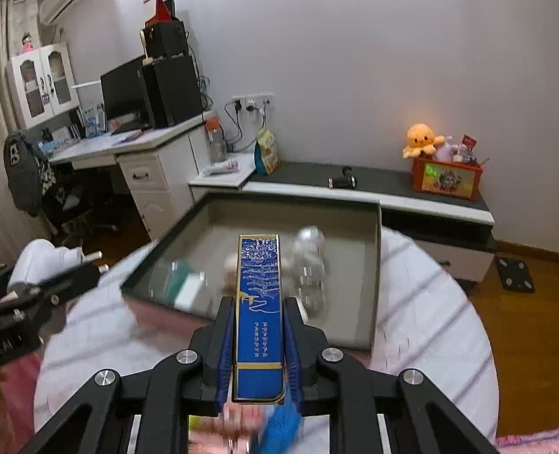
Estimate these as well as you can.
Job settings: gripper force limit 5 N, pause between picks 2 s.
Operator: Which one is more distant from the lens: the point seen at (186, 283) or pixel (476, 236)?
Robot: Pixel (476, 236) sits farther back.
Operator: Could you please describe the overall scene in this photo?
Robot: A gripper with black jaws holds a blue, patterned rectangular item upright over a white table. An open box with several items inside sits on the table, and colourful objects lie nearer the camera. Behind it are a light-coloured wall, a desk with dark equipment, and a low shelf with an orange plush toy.
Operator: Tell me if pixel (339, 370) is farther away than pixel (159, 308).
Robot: no
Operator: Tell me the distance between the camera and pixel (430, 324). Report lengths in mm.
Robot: Pixel (430, 324) sits about 248 mm away.
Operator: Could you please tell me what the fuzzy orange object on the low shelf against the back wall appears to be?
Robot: It appears to be a plush toy.
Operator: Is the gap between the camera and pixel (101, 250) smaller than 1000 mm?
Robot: no
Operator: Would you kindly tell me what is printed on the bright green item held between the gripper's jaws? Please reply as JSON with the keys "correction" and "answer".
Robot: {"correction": "The item held between the jaws is mainly blue, not bright green.", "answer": "It has a gold-coloured pattern, but any text is not clear enough to read."}
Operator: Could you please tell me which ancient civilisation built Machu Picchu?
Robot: The Inca
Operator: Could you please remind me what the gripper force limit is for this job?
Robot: The gripper force limit is 5 N.
